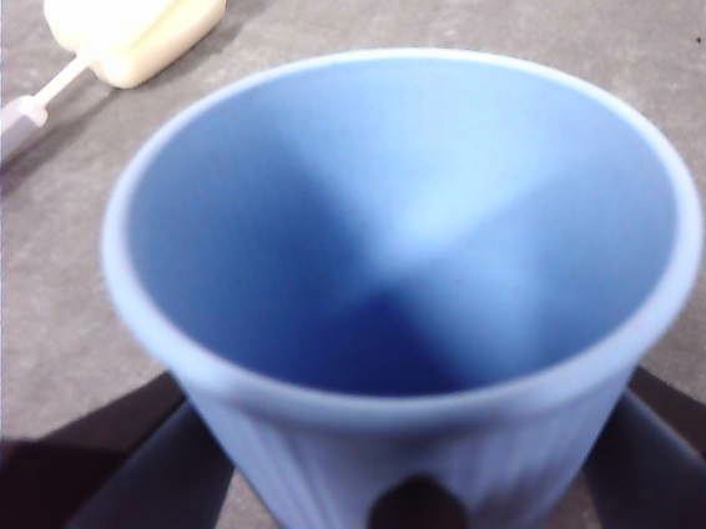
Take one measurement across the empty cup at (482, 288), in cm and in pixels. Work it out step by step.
Actual size ~ 6.4 cm
Edge pixels: (107, 288), (691, 288)
Size in the image = 691 - 107 = 584 px
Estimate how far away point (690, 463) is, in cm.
7.1
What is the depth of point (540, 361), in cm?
11.3
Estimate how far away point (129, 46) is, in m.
0.266
